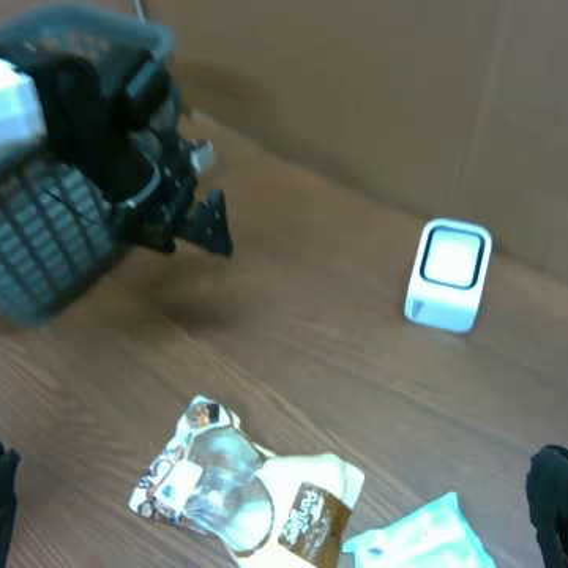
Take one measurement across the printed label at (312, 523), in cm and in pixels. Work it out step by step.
Physical span ≈ 6.0 cm
Endpoints: (288, 513), (341, 537)
Span in the image = sqrt((341 - 288)^2 + (537 - 513)^2) = 58 px
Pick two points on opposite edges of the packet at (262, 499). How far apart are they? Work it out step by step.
Physical span ≈ 21.4 cm
Endpoints: (162, 455), (341, 534)
Span in the image = sqrt((341 - 162)^2 + (534 - 455)^2) = 196 px
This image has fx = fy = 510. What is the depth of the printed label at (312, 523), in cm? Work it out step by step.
Depth = focal length * physical span / span in the image = 510 * 6.0 / 58 = 52.8 cm
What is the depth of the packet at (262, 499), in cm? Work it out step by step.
Depth = focal length * physical span / span in the image = 510 * 21.4 / 196 = 55.7 cm
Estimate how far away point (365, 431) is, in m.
0.606
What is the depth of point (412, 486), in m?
0.560
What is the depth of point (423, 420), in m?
0.606
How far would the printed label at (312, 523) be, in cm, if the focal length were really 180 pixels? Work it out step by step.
Depth = focal length * physical span / span in the image = 180 * 6.0 / 58 = 18.6 cm
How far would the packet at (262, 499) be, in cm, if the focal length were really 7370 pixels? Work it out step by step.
Depth = focal length * physical span / span in the image = 7370 * 21.4 / 196 = 804.7 cm
